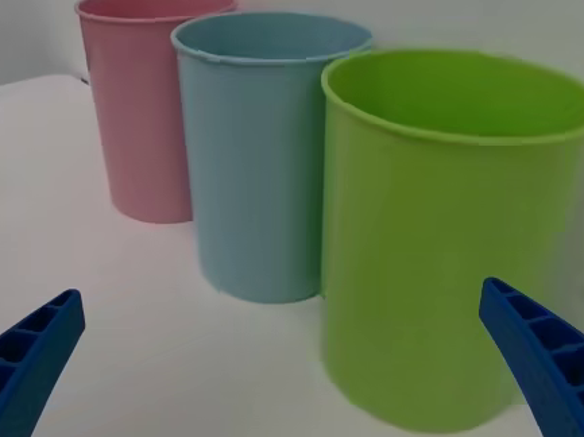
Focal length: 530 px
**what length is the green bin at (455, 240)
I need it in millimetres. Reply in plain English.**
Estimated 263 millimetres.

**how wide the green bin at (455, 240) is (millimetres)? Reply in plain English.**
My estimate is 143 millimetres.

